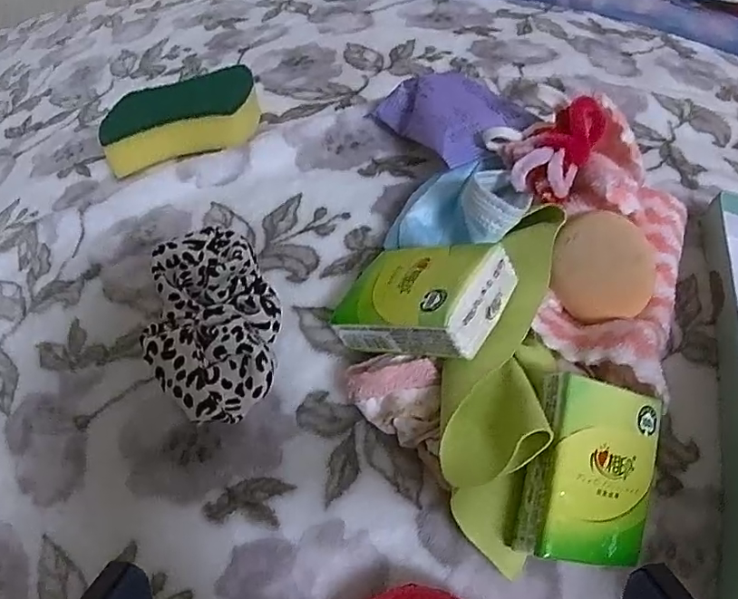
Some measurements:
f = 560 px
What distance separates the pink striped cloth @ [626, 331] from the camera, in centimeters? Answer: 19.2 centimeters
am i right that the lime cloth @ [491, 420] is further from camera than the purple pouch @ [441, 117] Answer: No
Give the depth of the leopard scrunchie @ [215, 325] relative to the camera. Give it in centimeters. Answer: 21.9 centimeters
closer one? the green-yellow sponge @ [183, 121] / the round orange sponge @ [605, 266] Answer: The round orange sponge
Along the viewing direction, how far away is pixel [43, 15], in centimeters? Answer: 57.0 centimeters
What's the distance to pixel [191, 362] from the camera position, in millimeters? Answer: 192 millimeters
